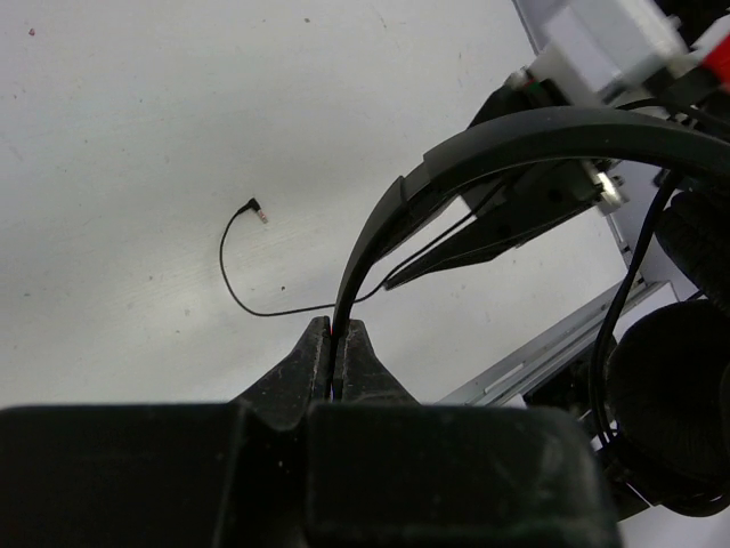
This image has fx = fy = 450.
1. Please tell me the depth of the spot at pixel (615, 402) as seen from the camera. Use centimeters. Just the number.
17.0
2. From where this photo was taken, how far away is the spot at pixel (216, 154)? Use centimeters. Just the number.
45.9
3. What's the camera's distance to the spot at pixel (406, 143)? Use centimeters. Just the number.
57.1
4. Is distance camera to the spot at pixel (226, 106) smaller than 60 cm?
yes
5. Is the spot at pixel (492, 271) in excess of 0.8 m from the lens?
no
